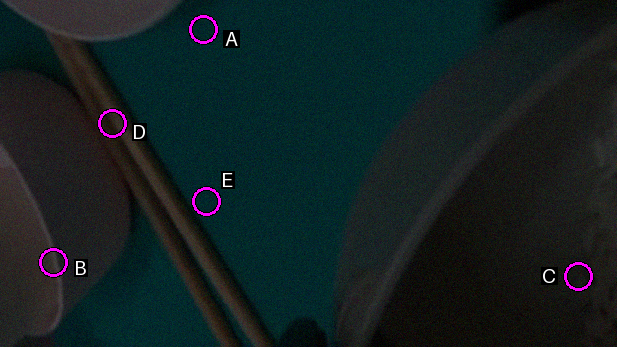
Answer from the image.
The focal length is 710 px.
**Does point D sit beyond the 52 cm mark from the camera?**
Nope.

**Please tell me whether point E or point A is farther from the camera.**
point E

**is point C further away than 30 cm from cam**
Nope.

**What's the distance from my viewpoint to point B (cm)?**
28.2

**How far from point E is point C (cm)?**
18.6

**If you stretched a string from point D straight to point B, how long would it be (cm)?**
5.9

